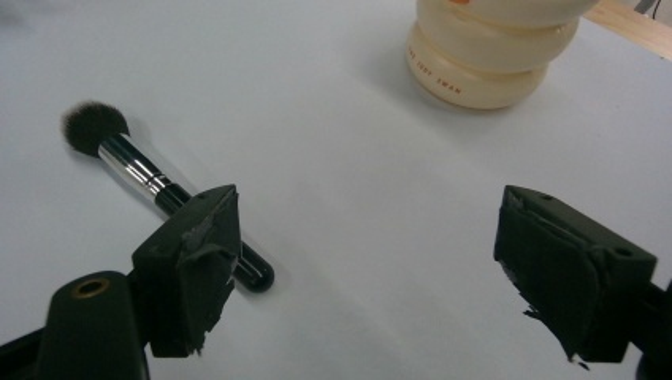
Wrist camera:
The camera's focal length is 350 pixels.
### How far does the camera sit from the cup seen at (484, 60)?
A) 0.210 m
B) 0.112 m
A

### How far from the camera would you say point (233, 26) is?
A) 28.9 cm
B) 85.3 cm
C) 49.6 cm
A

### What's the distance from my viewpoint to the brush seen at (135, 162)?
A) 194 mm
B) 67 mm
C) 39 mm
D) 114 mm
A

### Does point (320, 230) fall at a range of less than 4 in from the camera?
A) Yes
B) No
B

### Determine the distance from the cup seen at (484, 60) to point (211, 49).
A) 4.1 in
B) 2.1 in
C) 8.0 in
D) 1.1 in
C

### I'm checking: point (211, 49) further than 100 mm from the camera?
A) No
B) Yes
B

